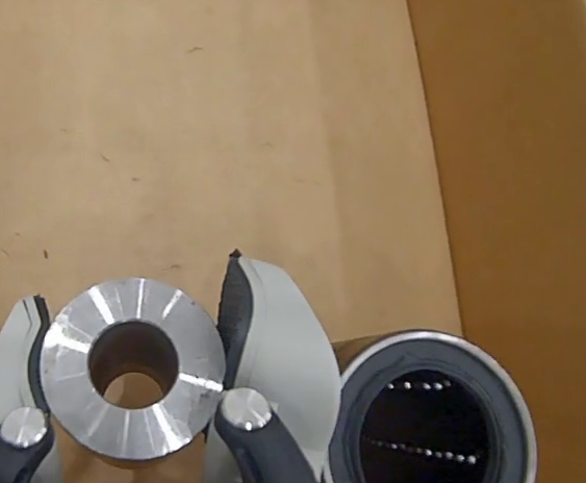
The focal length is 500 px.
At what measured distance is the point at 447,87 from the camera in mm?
214

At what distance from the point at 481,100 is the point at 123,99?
12.8 cm

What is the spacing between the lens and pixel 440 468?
0.412ft

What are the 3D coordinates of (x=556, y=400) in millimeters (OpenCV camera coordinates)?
(80, 50, 171)

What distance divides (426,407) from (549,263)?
2.89 inches

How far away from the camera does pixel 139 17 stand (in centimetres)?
18.9

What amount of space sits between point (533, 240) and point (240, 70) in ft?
0.39

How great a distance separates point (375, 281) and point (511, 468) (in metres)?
0.09

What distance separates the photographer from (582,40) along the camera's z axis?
170 millimetres

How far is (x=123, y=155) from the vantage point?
0.570ft

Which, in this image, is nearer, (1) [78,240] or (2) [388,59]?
(1) [78,240]

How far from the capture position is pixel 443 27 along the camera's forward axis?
0.706ft

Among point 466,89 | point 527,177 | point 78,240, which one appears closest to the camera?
point 78,240

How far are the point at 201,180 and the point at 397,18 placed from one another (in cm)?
11.2

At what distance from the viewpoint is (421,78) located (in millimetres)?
225

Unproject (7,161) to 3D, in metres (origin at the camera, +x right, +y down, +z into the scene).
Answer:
(-0.098, -0.029, 0.158)

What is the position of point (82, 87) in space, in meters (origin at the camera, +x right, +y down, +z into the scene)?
(-0.076, -0.057, 0.174)

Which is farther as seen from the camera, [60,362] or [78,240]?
[78,240]

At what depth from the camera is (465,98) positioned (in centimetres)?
20.7

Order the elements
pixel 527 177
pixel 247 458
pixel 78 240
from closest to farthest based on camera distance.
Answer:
pixel 247 458
pixel 78 240
pixel 527 177

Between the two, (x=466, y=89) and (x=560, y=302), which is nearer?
(x=560, y=302)

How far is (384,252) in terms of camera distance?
0.20 m

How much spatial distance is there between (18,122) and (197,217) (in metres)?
0.07
